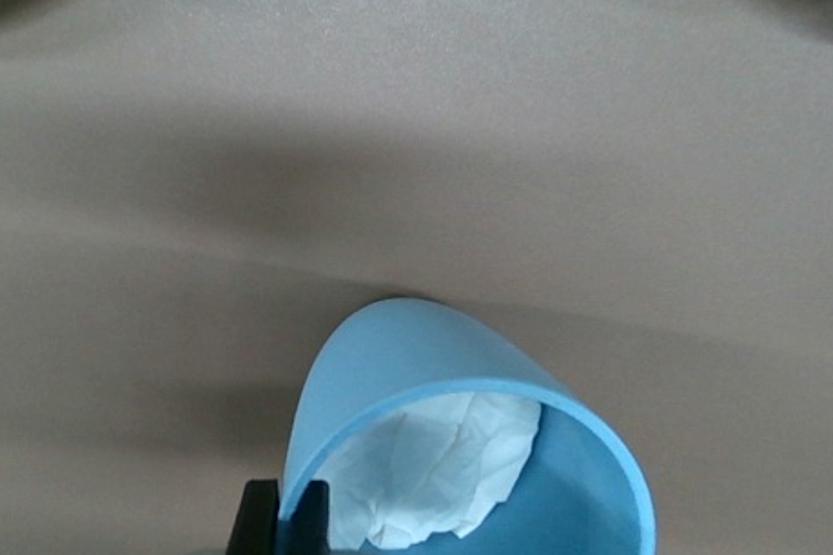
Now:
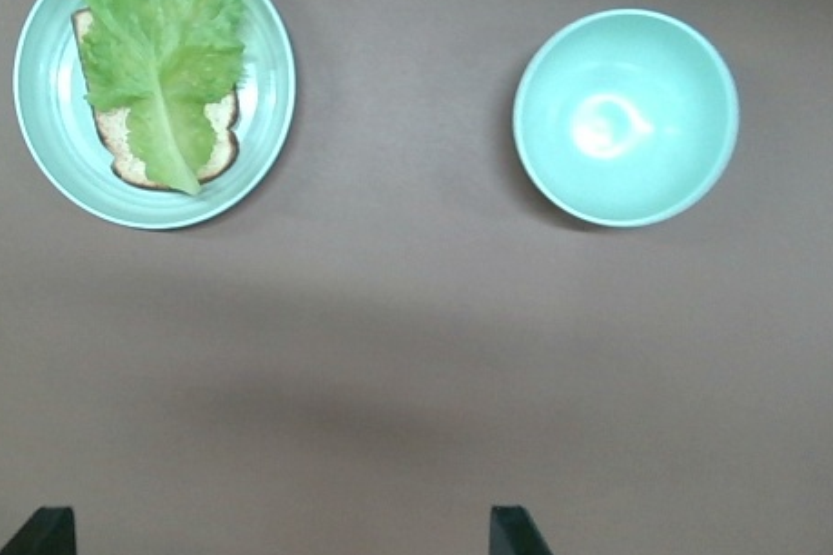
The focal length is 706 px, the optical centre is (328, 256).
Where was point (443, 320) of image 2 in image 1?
[540, 246]
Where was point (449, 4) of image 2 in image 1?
out of view
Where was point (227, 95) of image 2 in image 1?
out of view
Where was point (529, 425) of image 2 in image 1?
[692, 452]
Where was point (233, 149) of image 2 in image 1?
out of view
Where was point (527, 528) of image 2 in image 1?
on the gripper
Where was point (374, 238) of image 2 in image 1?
[397, 60]
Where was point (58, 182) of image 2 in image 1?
out of view
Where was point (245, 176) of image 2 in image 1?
out of view
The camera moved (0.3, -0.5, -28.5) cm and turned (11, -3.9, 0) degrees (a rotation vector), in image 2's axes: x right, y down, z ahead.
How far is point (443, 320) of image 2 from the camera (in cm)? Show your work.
In image 1: (540, 246)
Lens distortion: small
With the camera's turn undone = (540, 246) rotated by (-11, 3.9, 0) degrees = (598, 384)
Parallax in x = 598 − 443 = 155 px
Pixels from centre = 598 − 328 = 270 px
Depth = (focal length × move right − pixels from centre × move ahead) / parallax = (706 × 0.3 − 270 × (-28.5)) / 155 = (211.8 − (-7695)) / 155 = 7906.8 / 155 = 51.0 cm
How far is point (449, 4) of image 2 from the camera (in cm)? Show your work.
In image 1: out of view, so can't triangulate
Depth by eye ≈ 49.2 cm
